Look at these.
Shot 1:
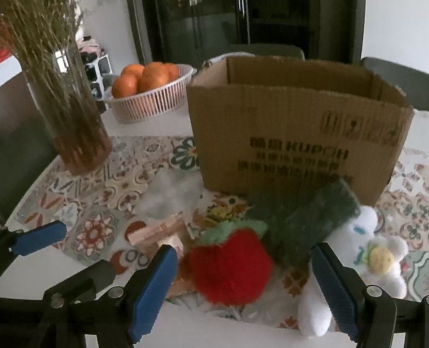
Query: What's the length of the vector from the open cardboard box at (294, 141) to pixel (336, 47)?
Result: around 152.4 centimeters
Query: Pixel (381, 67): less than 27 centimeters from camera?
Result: no
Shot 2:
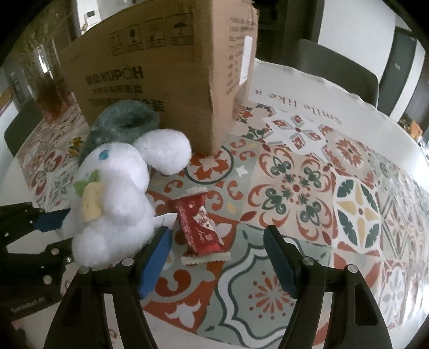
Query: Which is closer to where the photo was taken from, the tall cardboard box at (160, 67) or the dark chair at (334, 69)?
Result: the tall cardboard box
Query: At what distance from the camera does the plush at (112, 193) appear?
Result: around 7.3 centimeters
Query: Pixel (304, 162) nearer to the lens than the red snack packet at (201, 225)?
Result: no
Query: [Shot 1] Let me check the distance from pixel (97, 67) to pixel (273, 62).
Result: around 170.4 centimeters
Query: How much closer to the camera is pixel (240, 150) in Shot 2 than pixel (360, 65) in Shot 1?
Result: 33.9 centimeters
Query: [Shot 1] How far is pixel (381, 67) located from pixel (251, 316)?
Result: around 74.4 centimeters
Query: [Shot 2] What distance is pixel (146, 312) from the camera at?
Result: around 9.1 centimeters
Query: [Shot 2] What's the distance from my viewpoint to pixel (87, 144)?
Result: around 9.9 centimeters
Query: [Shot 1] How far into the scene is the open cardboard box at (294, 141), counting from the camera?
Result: around 21.0 centimeters
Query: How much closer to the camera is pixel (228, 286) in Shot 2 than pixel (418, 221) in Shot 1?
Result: 10.1 centimeters
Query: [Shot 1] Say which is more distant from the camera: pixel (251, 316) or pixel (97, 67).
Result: pixel (97, 67)
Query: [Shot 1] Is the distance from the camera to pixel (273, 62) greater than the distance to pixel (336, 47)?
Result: no
